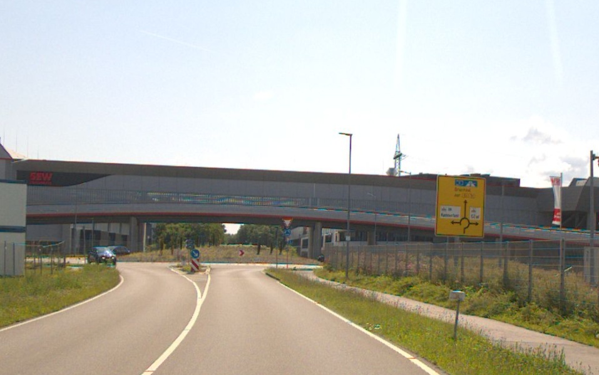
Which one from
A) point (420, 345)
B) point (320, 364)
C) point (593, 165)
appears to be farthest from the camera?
point (593, 165)

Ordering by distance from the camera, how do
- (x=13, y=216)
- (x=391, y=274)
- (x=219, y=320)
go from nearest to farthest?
1. (x=219, y=320)
2. (x=391, y=274)
3. (x=13, y=216)

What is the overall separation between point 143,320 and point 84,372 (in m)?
10.2

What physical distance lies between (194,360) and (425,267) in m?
27.3

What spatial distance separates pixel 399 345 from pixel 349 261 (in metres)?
45.9

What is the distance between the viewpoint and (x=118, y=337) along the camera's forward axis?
18.4 meters

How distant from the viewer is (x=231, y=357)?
1484 cm

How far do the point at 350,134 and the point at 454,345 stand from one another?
4184cm

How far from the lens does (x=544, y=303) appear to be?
25775mm

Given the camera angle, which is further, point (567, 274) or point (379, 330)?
point (567, 274)

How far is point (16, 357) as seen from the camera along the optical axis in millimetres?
14820

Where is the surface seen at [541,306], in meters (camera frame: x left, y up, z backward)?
(-6.28, -2.94, -25.86)

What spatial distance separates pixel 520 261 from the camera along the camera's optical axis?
92.2 feet

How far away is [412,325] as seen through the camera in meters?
19.8

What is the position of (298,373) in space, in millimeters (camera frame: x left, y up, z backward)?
(19, -2252, -12757)

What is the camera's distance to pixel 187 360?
1443cm

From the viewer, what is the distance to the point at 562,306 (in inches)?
966

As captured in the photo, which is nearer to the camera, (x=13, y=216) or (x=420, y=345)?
(x=420, y=345)

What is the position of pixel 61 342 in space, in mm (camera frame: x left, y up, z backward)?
(4102, -2543, -17475)

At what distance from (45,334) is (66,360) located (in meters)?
4.65

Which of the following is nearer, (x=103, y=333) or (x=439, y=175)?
(x=103, y=333)

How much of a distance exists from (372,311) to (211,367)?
1104 centimetres

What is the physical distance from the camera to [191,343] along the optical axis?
17.2 m
